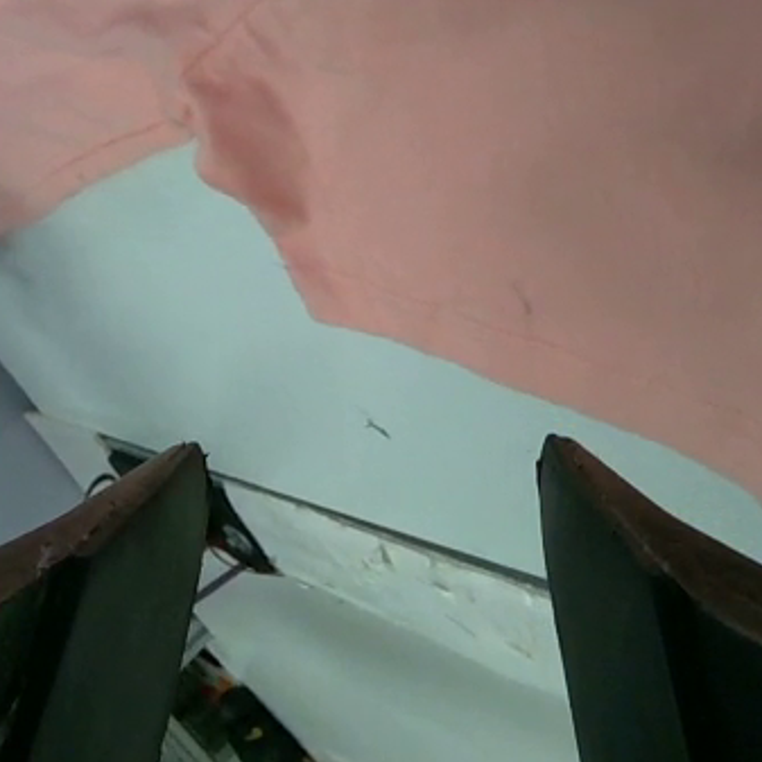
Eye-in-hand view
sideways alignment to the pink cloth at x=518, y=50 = 0.03 metres to the right
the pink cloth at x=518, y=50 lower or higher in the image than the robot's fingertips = higher
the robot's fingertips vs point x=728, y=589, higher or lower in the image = higher
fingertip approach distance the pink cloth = 0.09 metres
